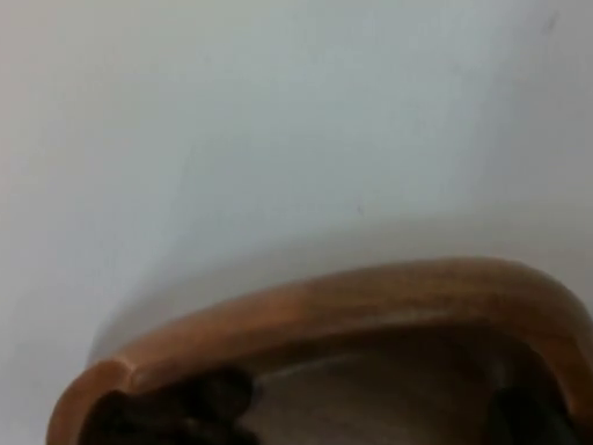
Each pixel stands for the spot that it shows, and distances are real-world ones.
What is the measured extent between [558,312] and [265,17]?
7.6cm

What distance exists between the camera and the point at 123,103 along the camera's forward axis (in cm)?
14.0

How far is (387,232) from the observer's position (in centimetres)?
13.5

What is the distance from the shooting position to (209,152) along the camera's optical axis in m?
0.14

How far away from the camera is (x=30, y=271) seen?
0.14 meters

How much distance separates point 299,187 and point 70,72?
50 millimetres

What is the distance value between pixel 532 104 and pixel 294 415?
0.237 ft

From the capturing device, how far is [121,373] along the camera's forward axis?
0.383 ft

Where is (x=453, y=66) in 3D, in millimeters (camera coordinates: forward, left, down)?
(134, -29, -29)

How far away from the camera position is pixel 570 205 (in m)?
0.13

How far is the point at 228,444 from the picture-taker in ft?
0.42

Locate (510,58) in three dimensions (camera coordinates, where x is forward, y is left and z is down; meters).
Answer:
(0.132, -0.040, -0.030)

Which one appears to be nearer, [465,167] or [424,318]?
[424,318]

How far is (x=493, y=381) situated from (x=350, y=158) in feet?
0.16

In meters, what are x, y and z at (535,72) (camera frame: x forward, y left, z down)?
(0.132, -0.044, -0.028)

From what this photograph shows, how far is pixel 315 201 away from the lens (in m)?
0.14

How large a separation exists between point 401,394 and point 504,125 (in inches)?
2.10

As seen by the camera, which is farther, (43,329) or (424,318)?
(43,329)

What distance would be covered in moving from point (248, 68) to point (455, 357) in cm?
6.7

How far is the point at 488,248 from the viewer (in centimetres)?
13.3
